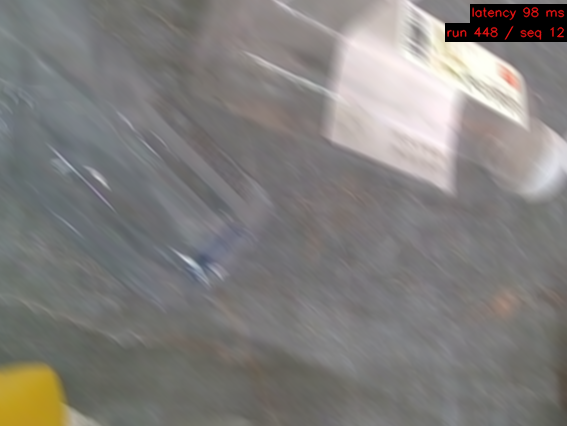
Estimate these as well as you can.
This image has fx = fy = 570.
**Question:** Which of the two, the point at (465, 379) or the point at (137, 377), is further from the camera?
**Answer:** point at (465, 379)

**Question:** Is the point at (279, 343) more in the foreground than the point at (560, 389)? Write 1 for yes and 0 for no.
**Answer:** 1

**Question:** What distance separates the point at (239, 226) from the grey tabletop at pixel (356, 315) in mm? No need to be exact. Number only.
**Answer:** 98

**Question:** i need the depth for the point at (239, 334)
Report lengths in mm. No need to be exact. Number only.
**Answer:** 230

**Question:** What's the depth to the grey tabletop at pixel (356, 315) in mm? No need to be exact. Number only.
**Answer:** 256

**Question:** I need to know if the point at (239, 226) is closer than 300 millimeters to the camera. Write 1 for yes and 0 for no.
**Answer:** 1

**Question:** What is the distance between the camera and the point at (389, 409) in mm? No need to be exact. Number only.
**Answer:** 256

